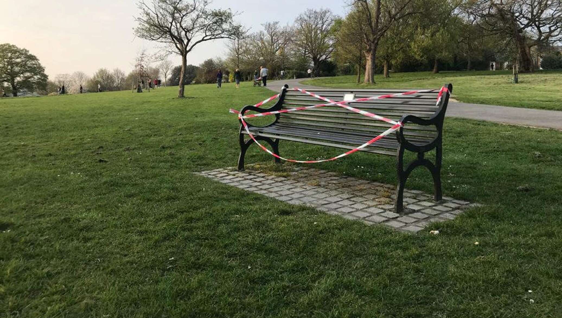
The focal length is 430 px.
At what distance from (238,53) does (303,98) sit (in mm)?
62502

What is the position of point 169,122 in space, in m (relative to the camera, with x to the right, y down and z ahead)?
(-3.17, -1.03, 12.27)

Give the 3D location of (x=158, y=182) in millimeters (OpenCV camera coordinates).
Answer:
(-1600, 305, 5676)

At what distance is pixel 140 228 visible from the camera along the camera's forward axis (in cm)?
399

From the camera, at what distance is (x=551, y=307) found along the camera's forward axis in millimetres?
2617

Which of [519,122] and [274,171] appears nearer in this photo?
[274,171]

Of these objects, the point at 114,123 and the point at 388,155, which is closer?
the point at 388,155

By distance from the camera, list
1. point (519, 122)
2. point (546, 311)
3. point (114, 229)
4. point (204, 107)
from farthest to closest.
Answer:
point (204, 107) > point (519, 122) > point (114, 229) > point (546, 311)

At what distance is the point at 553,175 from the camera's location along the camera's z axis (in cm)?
571

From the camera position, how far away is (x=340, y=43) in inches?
1711

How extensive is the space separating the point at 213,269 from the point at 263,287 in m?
0.47

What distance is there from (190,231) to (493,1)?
152 ft

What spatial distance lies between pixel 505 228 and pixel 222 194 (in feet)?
9.78

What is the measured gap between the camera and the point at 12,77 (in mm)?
66125

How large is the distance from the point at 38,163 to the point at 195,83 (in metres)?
65.7

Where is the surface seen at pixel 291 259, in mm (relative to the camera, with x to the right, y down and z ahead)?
(84, 772, 3318)

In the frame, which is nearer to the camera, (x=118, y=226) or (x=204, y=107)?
(x=118, y=226)

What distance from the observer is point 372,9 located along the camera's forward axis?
133ft

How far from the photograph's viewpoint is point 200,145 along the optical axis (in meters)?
8.61

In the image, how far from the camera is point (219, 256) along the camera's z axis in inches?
133

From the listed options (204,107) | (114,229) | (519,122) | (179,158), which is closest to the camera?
(114,229)

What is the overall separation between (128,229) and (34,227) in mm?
882

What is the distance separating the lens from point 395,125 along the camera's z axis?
4594mm
